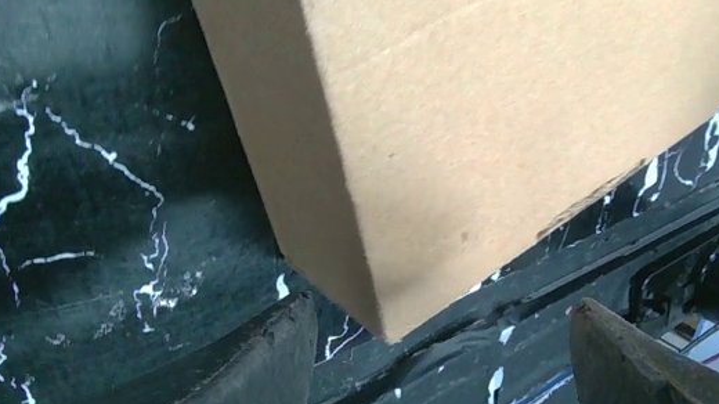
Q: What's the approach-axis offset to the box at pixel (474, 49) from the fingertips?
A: approximately 4 cm
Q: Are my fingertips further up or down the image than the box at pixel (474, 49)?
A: down
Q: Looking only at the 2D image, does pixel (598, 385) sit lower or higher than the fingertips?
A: lower
